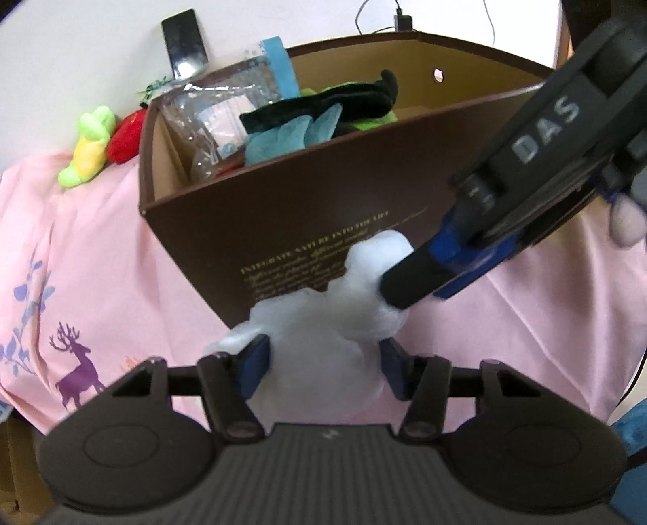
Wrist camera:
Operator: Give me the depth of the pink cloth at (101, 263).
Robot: About 25.4 cm
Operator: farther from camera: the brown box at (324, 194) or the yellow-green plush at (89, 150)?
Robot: The yellow-green plush
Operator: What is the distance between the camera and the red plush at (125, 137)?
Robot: About 37.8 cm
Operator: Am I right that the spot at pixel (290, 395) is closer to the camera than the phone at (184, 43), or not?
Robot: Yes
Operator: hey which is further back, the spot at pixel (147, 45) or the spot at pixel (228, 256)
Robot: The spot at pixel (147, 45)
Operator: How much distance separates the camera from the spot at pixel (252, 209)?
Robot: About 10.6 cm
